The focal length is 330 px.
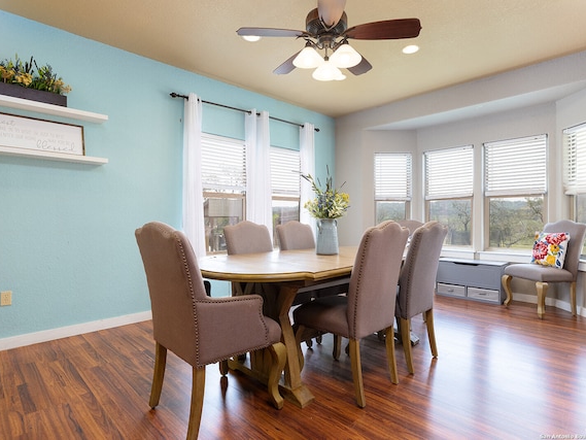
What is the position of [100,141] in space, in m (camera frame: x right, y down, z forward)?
(-1.85, -0.75, 3.25)

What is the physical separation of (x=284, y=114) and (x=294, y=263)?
324 centimetres

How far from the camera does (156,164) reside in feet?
11.9

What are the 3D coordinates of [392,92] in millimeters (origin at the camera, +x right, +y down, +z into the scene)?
(1344, -1715, 4461)

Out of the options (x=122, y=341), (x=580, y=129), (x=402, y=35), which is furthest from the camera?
(x=580, y=129)

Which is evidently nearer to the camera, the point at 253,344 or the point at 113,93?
the point at 253,344

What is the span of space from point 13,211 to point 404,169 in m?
4.92

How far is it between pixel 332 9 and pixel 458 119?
3.50 metres

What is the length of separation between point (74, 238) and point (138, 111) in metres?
1.41

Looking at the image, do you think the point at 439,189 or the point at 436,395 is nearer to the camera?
the point at 436,395

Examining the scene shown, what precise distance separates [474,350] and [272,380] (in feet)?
5.76

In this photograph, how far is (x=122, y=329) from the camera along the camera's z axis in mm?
3272

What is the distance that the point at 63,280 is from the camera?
3.07 meters

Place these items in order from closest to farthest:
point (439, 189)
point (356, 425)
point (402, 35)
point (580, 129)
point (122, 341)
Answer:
point (356, 425)
point (402, 35)
point (122, 341)
point (580, 129)
point (439, 189)

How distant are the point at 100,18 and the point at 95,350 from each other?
2.73 meters

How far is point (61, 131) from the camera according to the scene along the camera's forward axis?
2.99 meters

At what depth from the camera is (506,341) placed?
9.33 ft

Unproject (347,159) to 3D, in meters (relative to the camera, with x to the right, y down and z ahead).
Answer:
(0.91, -1.01, 5.54)

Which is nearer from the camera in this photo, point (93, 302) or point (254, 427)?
point (254, 427)

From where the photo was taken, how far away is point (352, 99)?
15.6 ft

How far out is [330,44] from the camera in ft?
7.51

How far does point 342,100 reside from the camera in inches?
189

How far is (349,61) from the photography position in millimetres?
2225
